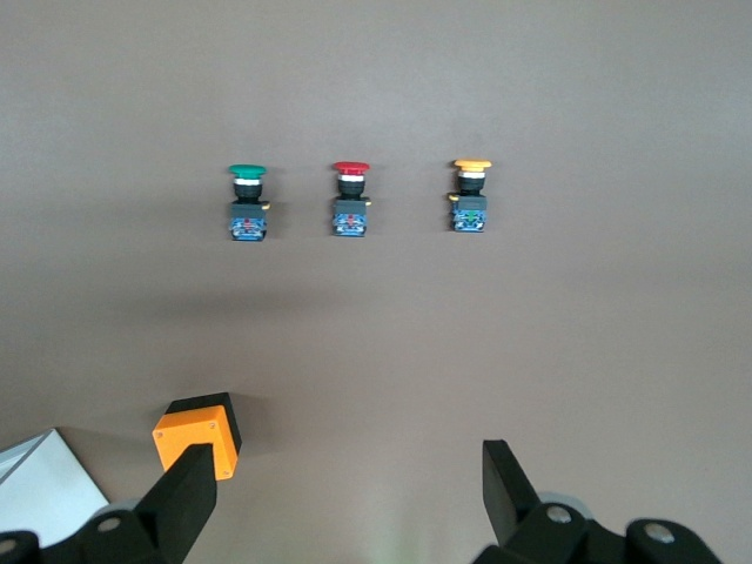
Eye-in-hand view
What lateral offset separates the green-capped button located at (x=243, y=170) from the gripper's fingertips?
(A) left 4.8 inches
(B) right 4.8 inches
(A)

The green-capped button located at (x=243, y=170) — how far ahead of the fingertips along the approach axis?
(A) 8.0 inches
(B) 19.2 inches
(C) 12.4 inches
(C)

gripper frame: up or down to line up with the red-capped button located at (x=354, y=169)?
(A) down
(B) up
(B)

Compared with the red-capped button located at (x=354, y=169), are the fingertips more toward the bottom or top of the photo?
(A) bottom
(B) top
(A)

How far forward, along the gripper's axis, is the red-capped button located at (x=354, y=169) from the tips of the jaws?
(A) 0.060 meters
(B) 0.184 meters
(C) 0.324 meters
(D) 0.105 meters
(C)

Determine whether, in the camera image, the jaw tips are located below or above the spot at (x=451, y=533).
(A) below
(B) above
(B)

